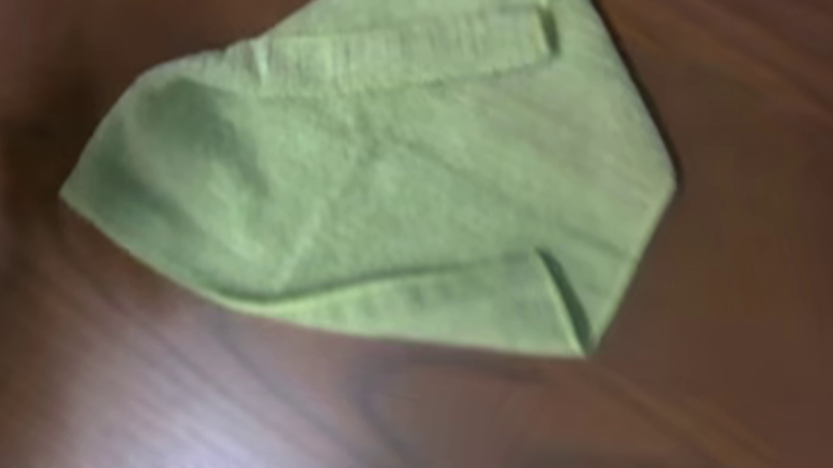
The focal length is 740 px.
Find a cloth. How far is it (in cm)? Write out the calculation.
Location: (386, 178)
Opposite edges: (213, 301), (625, 64)
Apparent span = √((625 - 213)² + (301 - 64)²) = 475 px
Actual span ≈ 24.4 cm
Depth = focal length · actual span / apparent span = 740 · 24.4 / 475 = 38.0 cm
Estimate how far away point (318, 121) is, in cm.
39.9
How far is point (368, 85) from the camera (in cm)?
39.4
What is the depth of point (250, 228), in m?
0.400
